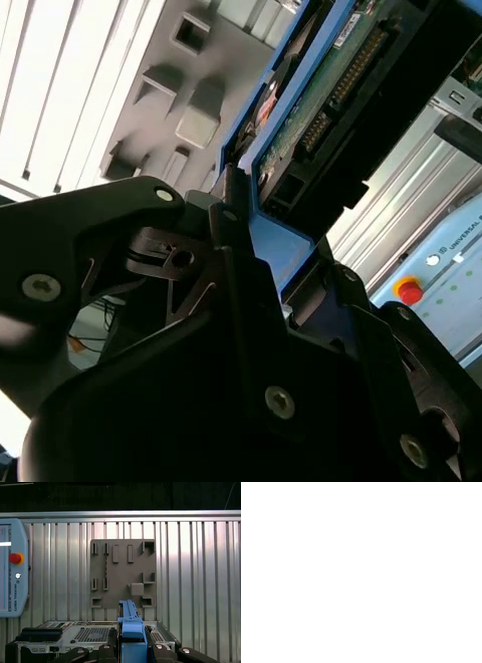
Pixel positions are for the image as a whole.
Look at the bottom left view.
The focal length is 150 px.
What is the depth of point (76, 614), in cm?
46.9
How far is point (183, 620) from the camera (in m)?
0.473
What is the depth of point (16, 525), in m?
0.436
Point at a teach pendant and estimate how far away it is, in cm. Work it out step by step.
Pixel: (11, 564)
Opposite edges: (14, 518), (14, 617)
Size in pixels = 617 - 518 = 99 px
Physical size ≈ 29.1 cm
Distance = focal length * physical size / size in pixels = 150 * 29.1 / 99 = 44.1 cm
